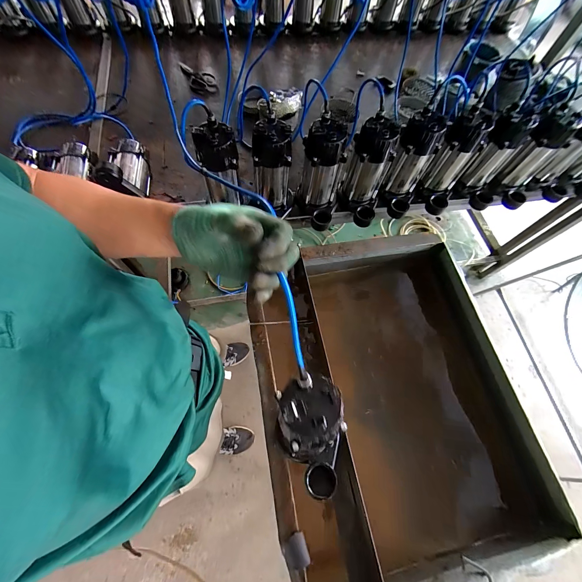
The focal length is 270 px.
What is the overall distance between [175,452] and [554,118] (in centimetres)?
110.4

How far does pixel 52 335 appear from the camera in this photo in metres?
0.20

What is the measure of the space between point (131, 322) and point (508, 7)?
2.23 metres

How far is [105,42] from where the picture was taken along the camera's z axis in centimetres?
104.8

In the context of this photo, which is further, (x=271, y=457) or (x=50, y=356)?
(x=271, y=457)

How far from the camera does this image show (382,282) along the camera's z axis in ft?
2.84

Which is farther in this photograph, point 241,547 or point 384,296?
point 241,547

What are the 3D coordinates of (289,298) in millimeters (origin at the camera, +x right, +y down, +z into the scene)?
(-2, 9, 329)

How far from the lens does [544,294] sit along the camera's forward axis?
1676 mm

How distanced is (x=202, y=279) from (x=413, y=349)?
1.14m

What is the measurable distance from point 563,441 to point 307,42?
2.16 meters

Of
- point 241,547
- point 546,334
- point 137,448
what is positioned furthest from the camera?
point 546,334

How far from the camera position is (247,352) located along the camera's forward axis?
4.492 feet

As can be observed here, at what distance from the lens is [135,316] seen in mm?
324

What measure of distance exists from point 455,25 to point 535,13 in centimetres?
89.5

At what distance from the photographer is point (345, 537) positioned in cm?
50.6

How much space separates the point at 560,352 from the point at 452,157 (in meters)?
1.54

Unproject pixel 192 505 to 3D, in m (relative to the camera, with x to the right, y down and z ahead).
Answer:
(-0.402, 0.875, 1.114)

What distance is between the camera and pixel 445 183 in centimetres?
82.0

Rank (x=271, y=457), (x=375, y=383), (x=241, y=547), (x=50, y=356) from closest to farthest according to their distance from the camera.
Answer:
(x=50, y=356)
(x=271, y=457)
(x=375, y=383)
(x=241, y=547)

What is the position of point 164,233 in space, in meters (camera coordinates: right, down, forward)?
(-0.154, -0.070, 0.332)

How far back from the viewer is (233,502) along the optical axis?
3.732ft

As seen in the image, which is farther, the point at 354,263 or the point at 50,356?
the point at 354,263
